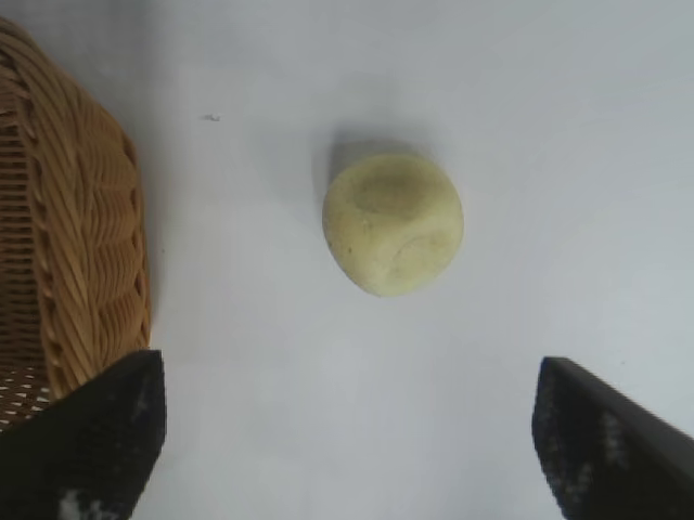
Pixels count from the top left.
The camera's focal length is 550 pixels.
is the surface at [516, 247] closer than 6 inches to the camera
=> No
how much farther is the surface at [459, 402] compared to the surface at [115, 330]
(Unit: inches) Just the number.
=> 1.9
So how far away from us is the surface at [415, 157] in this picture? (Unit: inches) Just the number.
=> 9.6
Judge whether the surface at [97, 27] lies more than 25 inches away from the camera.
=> No
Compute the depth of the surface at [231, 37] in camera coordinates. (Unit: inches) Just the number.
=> 9.9
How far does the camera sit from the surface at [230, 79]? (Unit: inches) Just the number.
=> 10.1
